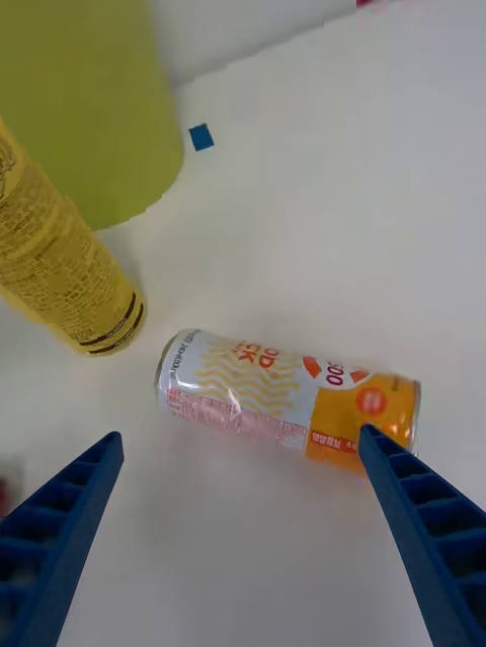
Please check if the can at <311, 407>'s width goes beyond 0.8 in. yes
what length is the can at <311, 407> Around 5.2 in, longest side.
